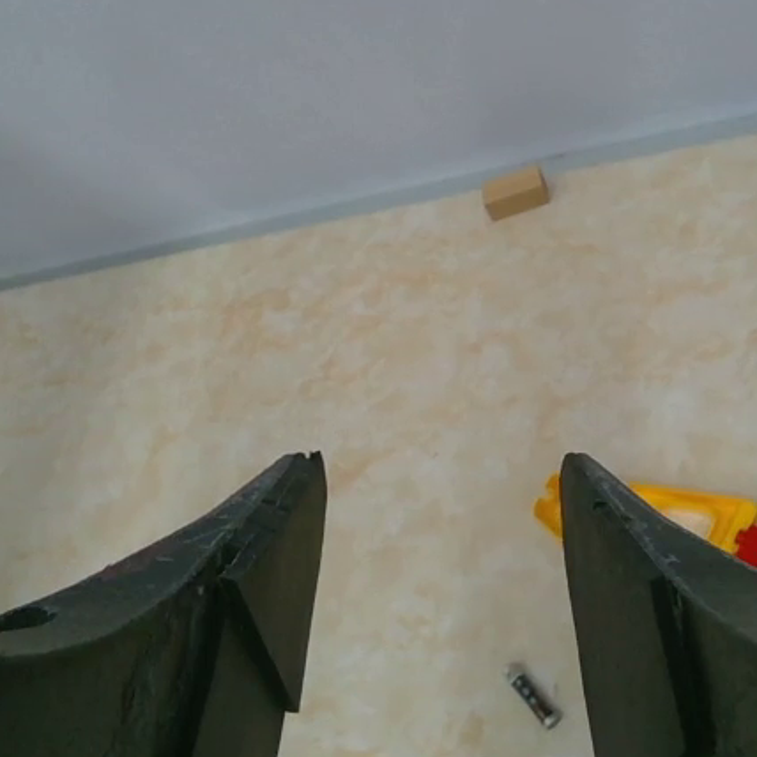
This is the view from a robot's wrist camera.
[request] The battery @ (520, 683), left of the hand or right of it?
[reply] right
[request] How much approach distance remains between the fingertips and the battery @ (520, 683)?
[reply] 0.067 m
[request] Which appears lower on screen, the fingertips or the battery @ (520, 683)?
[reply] the battery @ (520, 683)
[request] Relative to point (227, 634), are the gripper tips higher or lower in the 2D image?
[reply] higher
